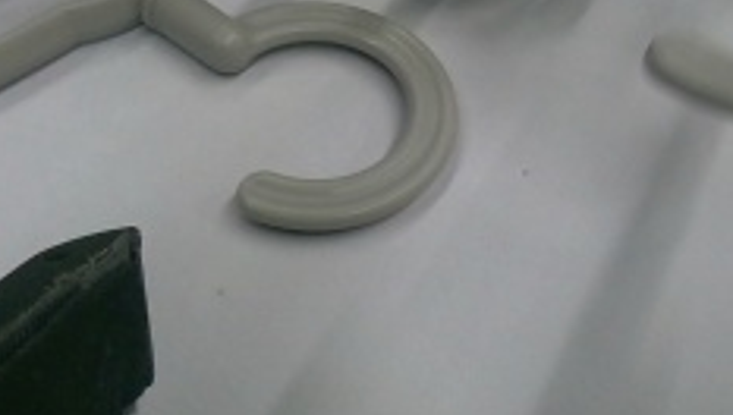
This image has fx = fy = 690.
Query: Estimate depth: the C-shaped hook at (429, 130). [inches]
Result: 6.2
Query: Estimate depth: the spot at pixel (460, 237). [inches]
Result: 5.9
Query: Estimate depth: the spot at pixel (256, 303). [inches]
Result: 5.5
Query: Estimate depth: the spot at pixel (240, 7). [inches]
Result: 7.3
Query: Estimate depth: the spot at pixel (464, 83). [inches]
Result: 6.9
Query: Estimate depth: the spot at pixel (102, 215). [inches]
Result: 5.9
